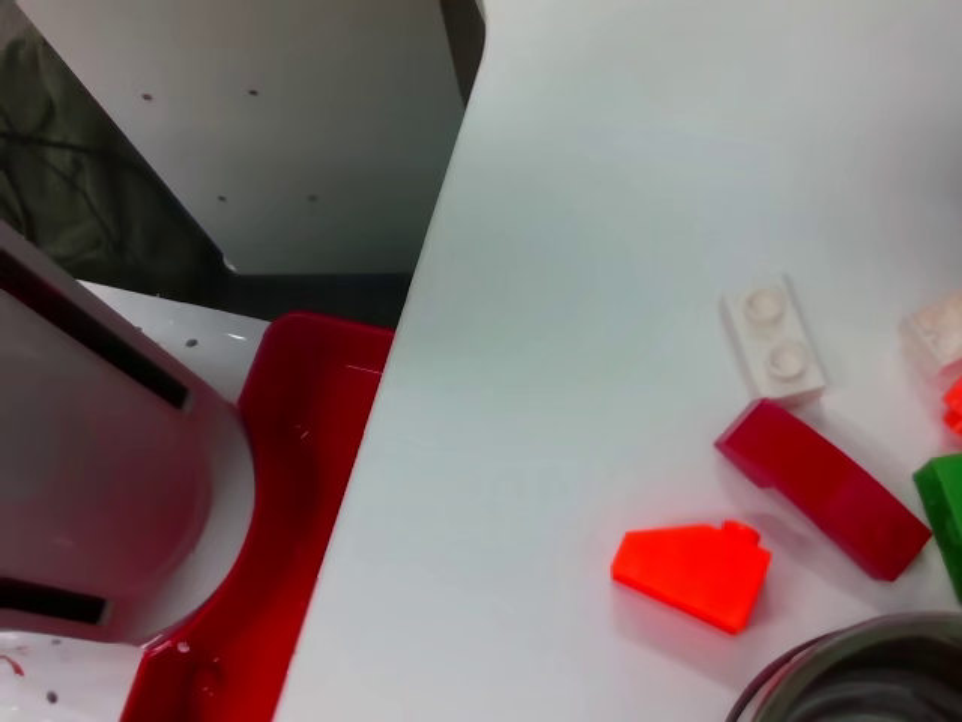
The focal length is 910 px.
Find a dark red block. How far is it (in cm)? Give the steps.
Location: (779, 452)
Edges: (804, 513), (848, 458)
Span in the image = sqrt((848 - 804)**2 + (513 - 458)**2) = 70 px
True span ~ 1.6 cm
Distance from the camera = focal length * true span / span in the image = 910 * 1.6 / 70 = 20.8 cm
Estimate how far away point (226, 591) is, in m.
0.687
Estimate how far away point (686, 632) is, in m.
0.212
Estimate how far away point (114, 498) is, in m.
0.590
